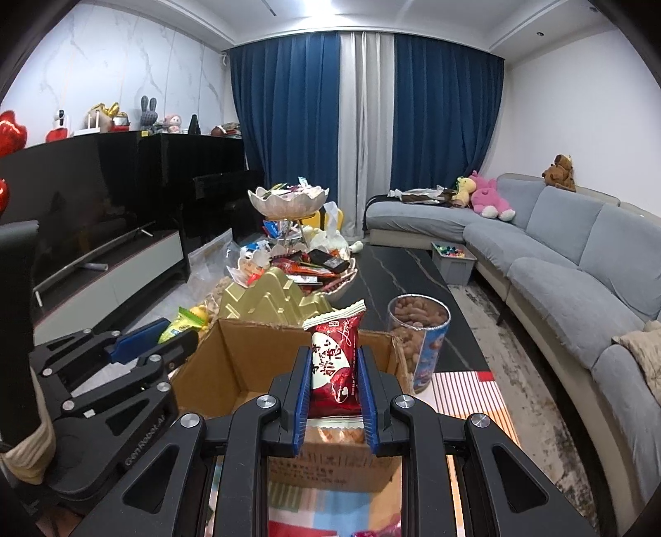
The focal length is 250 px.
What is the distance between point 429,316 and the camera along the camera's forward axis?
0.39 m

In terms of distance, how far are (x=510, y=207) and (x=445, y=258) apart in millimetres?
955

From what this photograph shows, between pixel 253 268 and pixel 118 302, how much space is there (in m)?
1.08

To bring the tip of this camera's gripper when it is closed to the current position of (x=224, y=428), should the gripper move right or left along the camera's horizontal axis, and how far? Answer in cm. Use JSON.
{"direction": "left", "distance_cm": 3.5}

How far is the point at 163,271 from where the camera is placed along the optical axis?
1374 millimetres

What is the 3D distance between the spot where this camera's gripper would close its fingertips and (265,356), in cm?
22.5

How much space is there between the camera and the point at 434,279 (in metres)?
0.79

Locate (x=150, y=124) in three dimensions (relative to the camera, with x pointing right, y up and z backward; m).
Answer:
(-1.339, 1.166, -1.220)

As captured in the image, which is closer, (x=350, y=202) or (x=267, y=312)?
(x=267, y=312)

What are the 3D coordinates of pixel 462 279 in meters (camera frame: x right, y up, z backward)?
(0.870, 0.031, -1.580)

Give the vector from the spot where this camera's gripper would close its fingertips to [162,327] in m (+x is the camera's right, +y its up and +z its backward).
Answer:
(-0.127, 0.005, -0.025)

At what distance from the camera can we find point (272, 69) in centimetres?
192.4

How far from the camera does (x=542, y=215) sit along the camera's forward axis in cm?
138.9

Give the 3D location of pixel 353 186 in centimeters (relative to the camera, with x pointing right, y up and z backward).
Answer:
(19.1, 99.2, -243.6)

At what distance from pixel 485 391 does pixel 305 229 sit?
0.78 metres

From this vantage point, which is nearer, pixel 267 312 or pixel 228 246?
pixel 267 312

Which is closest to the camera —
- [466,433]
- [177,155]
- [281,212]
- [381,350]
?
[466,433]

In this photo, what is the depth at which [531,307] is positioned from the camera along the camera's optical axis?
869mm

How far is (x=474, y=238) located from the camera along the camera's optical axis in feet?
4.89

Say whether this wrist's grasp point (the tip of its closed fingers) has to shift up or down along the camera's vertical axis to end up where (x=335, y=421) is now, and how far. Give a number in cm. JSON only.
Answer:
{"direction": "down", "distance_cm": 2.5}

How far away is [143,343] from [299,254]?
1.590 feet

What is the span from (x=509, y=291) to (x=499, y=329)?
0.22 meters

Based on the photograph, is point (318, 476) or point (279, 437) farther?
point (318, 476)

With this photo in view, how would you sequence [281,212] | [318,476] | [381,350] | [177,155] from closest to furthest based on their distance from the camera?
[318,476] < [381,350] < [281,212] < [177,155]

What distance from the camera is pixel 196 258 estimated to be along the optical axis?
0.50 m

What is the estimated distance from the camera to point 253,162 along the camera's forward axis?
2469 mm

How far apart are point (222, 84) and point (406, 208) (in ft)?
8.40
